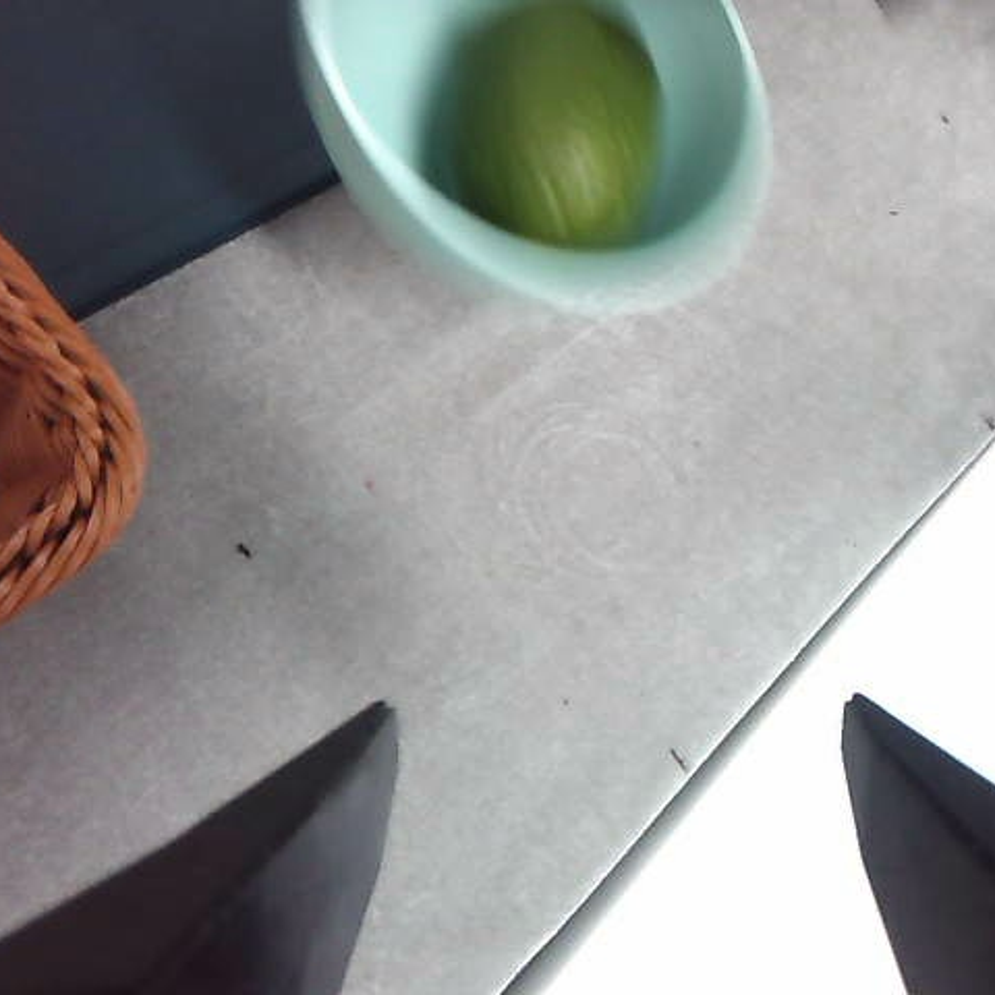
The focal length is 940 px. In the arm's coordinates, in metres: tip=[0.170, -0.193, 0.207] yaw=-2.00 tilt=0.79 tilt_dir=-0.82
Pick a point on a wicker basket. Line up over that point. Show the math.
Wicker basket: pixel (42, 430)
Where the gripper would land: (406, 802)
Error right in the image ~ -0.103 m
Error up in the image ~ 0.083 m
Image right, in the arm's axes = (cos(yaw), sin(yaw)) = (cos(-2.00), sin(-2.00)) = (-0.416, -0.909)
Image up, in the arm's axes = (-sin(yaw), cos(yaw)) = (0.909, -0.416)
Move = error right * image right + error up * image up = -0.103 * (-0.416, -0.909) + 0.083 * (0.909, -0.416) = (0.118, 0.059) m
Target = tip + move = (0.170, -0.193) + (0.118, 0.059) = (0.288, -0.134) m
Length of the move = sqrt(0.118**2 + 0.059**2) = 0.132 m
Lined up before moving (within 0.02 m)? 0.132 >= 0.02, so no
